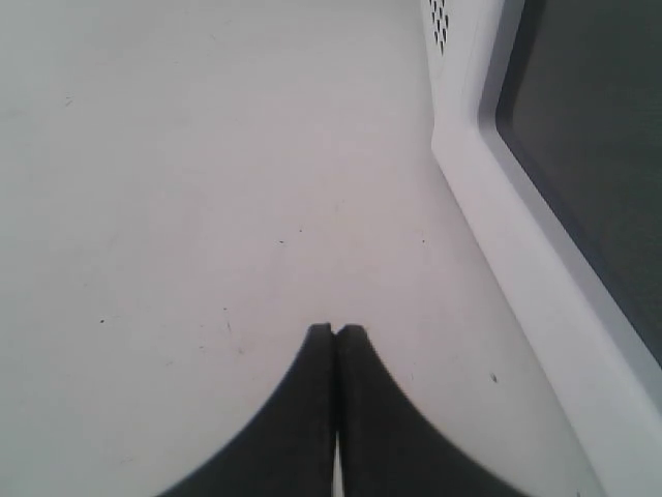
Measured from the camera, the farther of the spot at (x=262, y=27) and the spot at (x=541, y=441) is the spot at (x=262, y=27).
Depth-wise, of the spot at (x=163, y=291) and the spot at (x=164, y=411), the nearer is the spot at (x=164, y=411).
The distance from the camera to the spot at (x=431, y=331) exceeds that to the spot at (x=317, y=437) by 201 millimetres.
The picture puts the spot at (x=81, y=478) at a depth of 220 millimetres.
